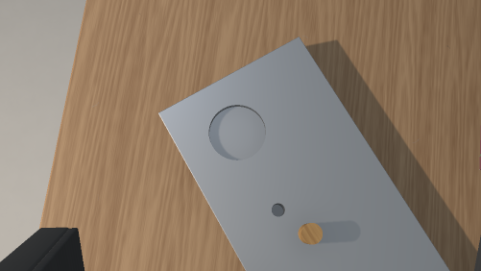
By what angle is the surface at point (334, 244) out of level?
Approximately 0 degrees

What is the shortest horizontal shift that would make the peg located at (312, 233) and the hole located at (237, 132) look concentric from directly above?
Approximately 8 centimeters

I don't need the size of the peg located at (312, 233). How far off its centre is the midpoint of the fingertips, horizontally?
Approximately 3 centimeters

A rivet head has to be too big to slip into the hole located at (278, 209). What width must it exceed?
Approximately 1 centimeter

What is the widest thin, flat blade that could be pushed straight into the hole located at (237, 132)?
Approximately 4 centimeters

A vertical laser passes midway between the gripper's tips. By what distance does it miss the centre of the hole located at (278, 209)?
Approximately 2 centimeters

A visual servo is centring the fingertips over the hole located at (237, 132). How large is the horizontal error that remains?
Approximately 7 centimeters

